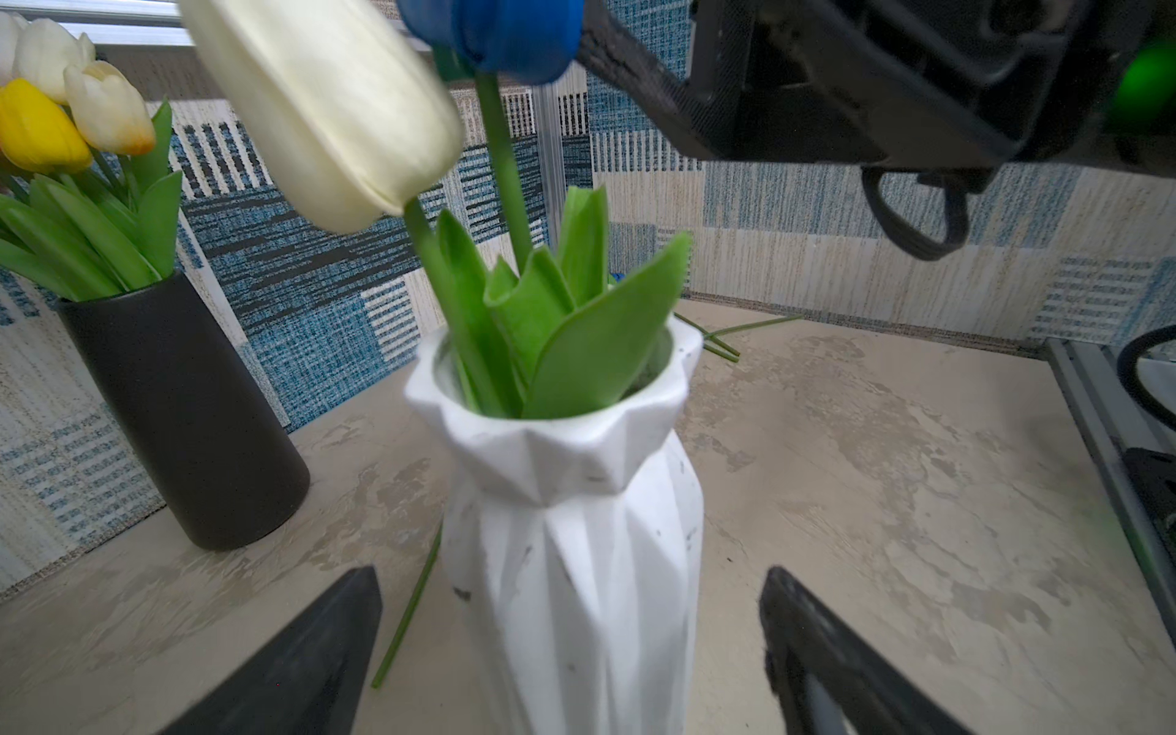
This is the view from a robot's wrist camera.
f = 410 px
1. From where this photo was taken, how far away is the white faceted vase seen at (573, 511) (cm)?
9.0
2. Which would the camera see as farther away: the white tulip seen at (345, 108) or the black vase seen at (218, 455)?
black vase
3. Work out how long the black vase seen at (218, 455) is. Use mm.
209
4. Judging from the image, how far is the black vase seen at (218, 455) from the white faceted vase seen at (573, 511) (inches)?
14.6
